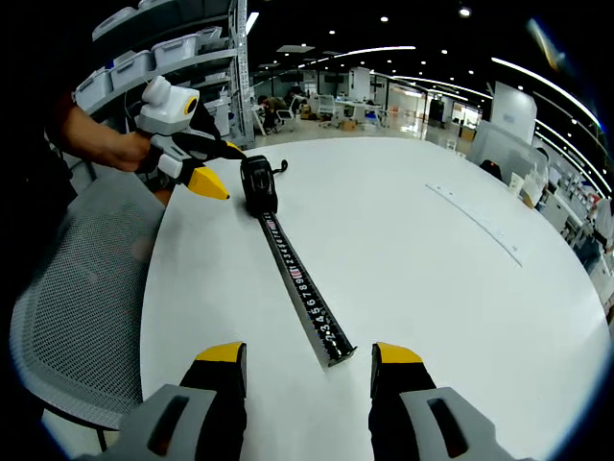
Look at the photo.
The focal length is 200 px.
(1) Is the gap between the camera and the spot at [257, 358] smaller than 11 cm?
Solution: no
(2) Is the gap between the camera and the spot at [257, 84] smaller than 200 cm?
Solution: no
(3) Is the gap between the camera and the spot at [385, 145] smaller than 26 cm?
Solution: no
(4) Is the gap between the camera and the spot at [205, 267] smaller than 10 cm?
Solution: no
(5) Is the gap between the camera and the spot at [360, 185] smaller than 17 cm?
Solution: no
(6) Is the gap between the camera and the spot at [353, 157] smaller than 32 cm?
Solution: no
